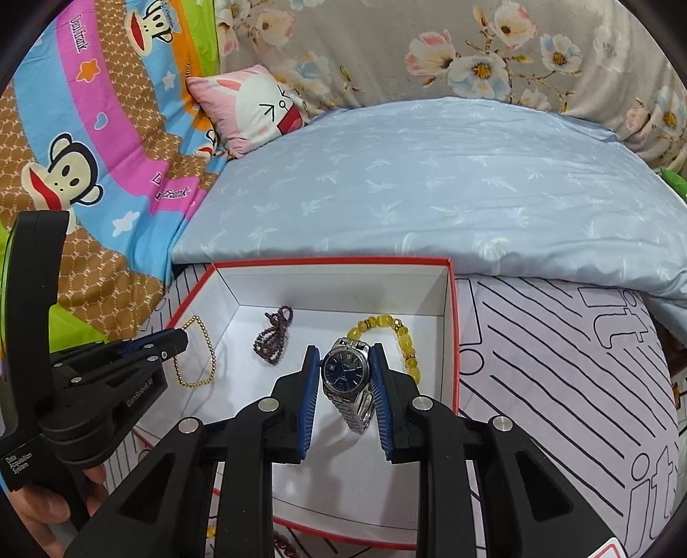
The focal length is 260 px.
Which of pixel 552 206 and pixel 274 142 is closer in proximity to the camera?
pixel 552 206

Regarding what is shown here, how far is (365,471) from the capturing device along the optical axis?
0.147 metres

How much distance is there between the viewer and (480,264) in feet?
0.754

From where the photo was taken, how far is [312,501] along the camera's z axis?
0.446 ft

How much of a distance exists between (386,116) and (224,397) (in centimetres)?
82.9

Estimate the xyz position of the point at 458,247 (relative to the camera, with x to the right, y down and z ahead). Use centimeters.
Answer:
(10.7, -3.9, 23.4)

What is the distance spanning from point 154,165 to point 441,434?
2.244ft

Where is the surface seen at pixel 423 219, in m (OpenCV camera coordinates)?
(0.085, -0.076, 0.274)

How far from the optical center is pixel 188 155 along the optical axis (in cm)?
55.1

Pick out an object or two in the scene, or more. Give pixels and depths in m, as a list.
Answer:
- watch [346,371]: 0.114 m

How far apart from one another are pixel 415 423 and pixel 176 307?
13.79 inches

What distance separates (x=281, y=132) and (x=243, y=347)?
785 millimetres

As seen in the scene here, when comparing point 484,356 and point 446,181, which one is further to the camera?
point 446,181

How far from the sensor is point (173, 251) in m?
0.365

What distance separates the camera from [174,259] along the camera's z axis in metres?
0.366

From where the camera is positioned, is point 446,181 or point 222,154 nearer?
point 446,181

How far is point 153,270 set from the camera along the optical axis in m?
0.352

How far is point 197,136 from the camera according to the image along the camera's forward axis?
1.945 ft
